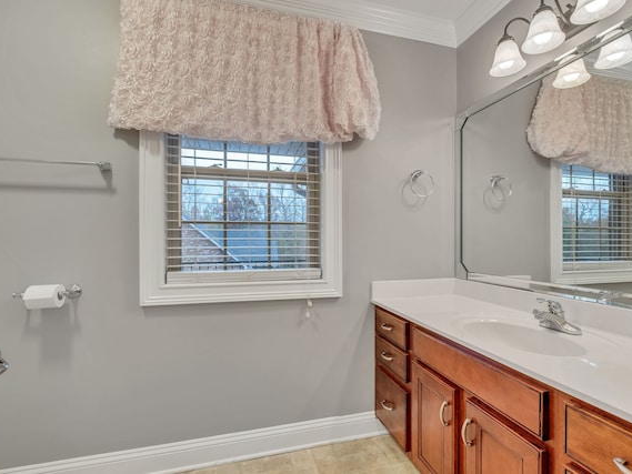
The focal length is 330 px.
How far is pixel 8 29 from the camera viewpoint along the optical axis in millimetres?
1501

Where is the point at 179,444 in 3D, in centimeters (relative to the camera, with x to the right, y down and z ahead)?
(-69, 105, 168)

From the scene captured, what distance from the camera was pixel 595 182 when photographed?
1348mm

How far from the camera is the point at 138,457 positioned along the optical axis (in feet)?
5.35

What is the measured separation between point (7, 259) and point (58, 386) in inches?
24.7

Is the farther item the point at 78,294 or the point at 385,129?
the point at 385,129

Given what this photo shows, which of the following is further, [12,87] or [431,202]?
[431,202]

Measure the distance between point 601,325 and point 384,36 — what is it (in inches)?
71.1

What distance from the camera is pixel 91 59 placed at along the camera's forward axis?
1567 millimetres

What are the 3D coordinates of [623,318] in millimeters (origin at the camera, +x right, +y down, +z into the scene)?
(1144, 301, 1201)

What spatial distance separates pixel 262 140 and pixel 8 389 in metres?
1.63

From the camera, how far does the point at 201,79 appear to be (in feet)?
5.22

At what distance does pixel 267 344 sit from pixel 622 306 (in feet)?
5.09

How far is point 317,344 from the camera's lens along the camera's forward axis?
184cm

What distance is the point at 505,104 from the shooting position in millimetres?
1698

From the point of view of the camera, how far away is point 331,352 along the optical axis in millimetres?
1860

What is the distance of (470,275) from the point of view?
77.0 inches

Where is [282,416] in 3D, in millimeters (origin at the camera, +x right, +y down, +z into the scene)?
(-179, 980, 1802)

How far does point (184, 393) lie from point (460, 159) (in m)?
2.04

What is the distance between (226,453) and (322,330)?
79 centimetres

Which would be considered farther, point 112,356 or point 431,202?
point 431,202
